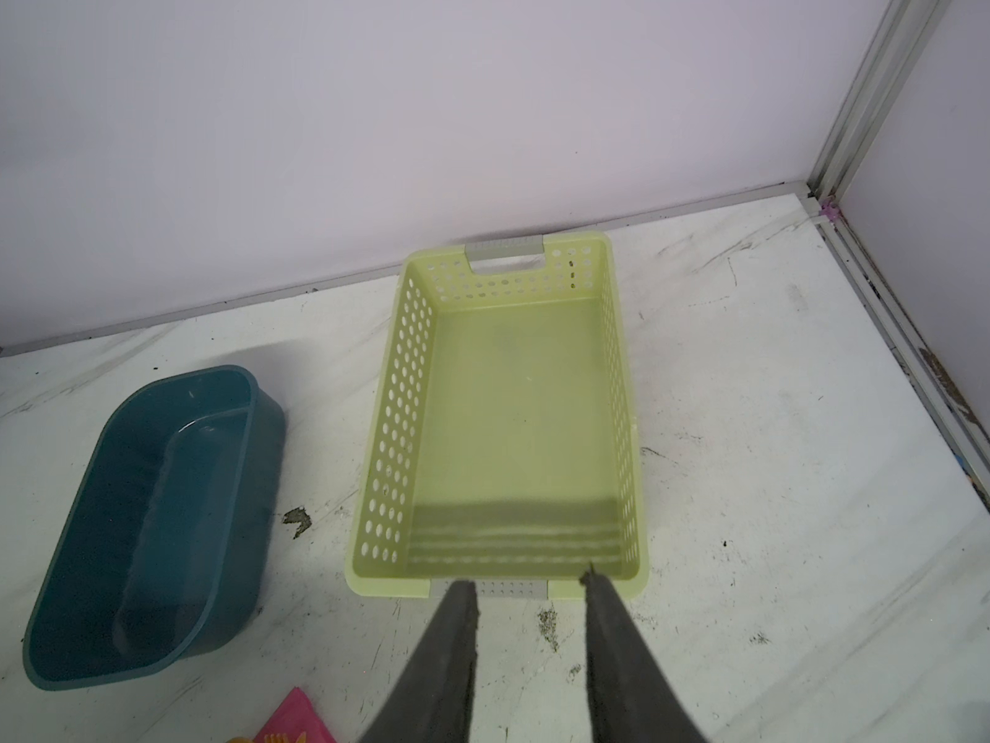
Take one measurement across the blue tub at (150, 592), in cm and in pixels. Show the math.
True size ≈ 18.1 cm
Edge pixels: (73, 503), (261, 572)
Apparent size = √((261 - 73)² + (572 - 503)²) = 200 px
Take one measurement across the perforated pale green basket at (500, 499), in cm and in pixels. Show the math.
True size ≈ 29.1 cm
Edge pixels: (493, 241), (497, 594)
Apparent size = √((497 - 493)² + (594 - 241)²) = 353 px
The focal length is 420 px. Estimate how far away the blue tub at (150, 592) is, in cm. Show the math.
Distance from the camera = focal length · true size / apparent size = 420 · 18.1 / 200 = 38.0 cm
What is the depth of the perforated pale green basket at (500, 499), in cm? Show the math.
Distance from the camera = focal length · true size / apparent size = 420 · 29.1 / 353 = 34.6 cm
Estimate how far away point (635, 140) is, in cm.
46.1
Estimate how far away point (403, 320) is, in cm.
40.6
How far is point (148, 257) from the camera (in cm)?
52.1
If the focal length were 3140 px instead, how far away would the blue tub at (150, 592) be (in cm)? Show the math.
Distance from the camera = focal length · true size / apparent size = 3140 · 18.1 / 200 = 284.2 cm
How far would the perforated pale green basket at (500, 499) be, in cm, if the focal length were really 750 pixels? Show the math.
Distance from the camera = focal length · true size / apparent size = 750 · 29.1 / 353 = 61.8 cm
